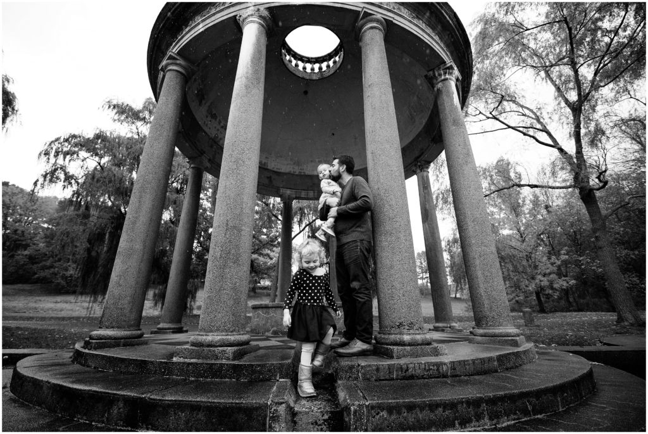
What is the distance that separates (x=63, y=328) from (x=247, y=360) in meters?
15.0

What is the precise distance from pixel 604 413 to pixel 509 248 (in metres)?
27.2

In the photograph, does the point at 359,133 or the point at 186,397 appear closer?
the point at 186,397

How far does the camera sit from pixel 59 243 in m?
14.1

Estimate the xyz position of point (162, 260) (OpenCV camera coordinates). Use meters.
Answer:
(-8.31, 2.25, 15.44)

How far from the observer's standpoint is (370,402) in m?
2.43

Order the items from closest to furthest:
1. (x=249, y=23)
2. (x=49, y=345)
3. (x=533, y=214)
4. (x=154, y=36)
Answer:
(x=249, y=23)
(x=154, y=36)
(x=49, y=345)
(x=533, y=214)

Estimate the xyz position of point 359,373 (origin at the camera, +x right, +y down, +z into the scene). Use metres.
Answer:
(0.38, 1.67, 3.20)

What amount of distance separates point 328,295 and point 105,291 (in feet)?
49.6

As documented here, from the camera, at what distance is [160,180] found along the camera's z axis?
575cm

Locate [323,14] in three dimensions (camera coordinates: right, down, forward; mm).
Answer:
(-17, -3665, 5418)

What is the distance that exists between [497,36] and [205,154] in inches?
499

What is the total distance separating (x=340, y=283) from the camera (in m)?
4.00

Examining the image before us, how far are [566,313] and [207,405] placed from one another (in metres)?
32.6

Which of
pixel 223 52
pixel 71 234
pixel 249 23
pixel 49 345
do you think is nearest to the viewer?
pixel 249 23

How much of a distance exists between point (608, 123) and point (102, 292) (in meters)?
24.3

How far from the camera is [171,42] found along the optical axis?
6.73 m

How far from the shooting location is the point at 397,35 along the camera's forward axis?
19.0 feet

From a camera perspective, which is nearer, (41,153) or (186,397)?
(186,397)

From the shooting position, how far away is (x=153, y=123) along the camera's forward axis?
19.9ft

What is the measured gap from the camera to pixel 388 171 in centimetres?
438

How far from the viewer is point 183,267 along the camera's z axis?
874cm

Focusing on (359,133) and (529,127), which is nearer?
(359,133)
